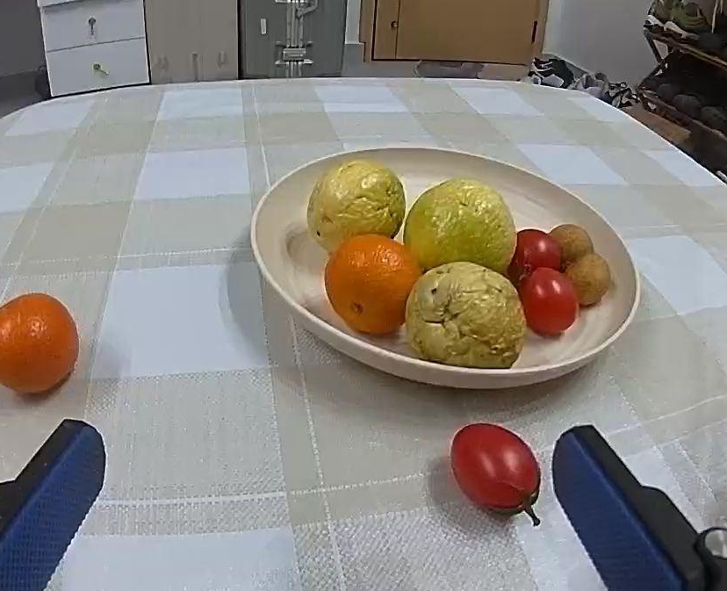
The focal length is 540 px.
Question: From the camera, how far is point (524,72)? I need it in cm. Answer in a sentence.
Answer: Point (524,72) lies at roughly 317.9 cm from the camera.

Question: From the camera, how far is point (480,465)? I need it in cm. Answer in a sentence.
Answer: Point (480,465) lies at roughly 17.2 cm from the camera.

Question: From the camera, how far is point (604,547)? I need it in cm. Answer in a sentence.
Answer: Point (604,547) lies at roughly 8.8 cm from the camera.

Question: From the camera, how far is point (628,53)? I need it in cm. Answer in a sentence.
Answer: Point (628,53) lies at roughly 247.6 cm from the camera.

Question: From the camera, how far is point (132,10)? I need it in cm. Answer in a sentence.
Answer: Point (132,10) lies at roughly 163.9 cm from the camera.

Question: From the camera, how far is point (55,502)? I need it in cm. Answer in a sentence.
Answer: Point (55,502) lies at roughly 8.2 cm from the camera.

